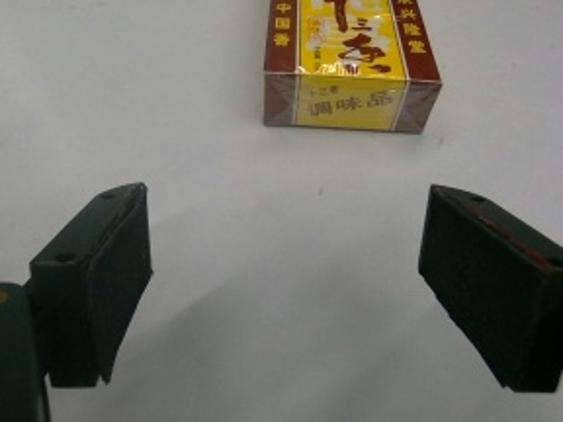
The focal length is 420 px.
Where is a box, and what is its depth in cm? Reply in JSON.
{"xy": [352, 75], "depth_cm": 13.7}
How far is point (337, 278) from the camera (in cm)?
12.0
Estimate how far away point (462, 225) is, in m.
0.082
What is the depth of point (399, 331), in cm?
11.0
